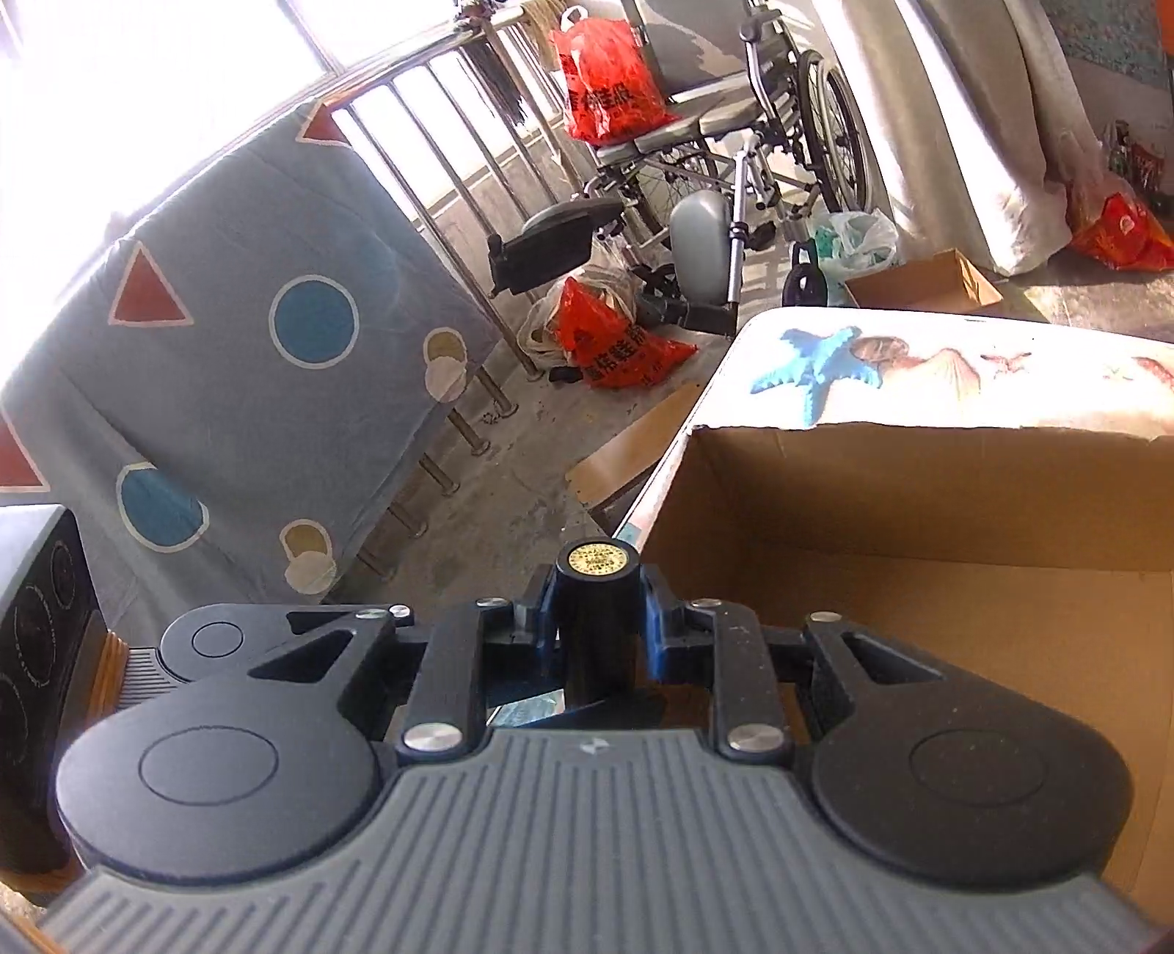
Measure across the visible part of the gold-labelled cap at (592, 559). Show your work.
Real size ≈ 1.3 cm
Edge pixels: (567, 559), (628, 559)
Size in the image = 628 − 567 = 61 px
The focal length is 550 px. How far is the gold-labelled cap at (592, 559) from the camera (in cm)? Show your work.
Depth = focal length × real size ÷ size in the image = 550 × 1.3 ÷ 61 = 11.7 cm
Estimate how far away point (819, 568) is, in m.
0.35
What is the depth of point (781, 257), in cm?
140.2
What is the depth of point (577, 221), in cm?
101.8
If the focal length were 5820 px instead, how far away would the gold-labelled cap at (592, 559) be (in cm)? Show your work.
Depth = focal length × real size ÷ size in the image = 5820 × 1.3 ÷ 61 = 124.0 cm
